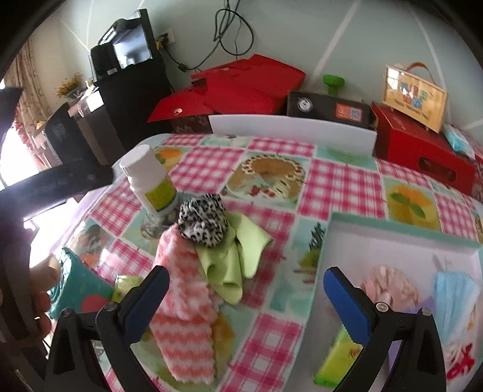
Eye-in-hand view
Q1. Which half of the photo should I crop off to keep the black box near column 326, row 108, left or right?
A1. left

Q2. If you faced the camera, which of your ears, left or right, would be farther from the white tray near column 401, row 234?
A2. right

